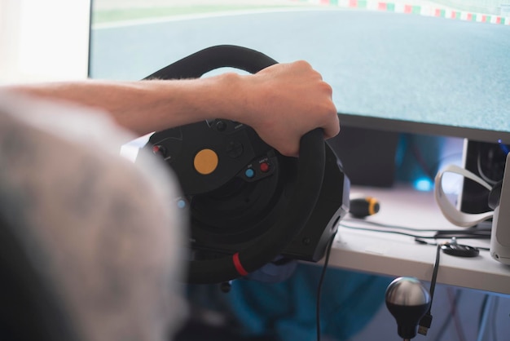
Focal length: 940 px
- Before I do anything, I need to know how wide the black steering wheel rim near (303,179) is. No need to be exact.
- Just about 25 centimeters.
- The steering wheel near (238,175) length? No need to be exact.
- About 29 centimeters, I think.
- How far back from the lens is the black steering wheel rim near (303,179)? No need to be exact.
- It's roughly 106 centimeters from the lens.
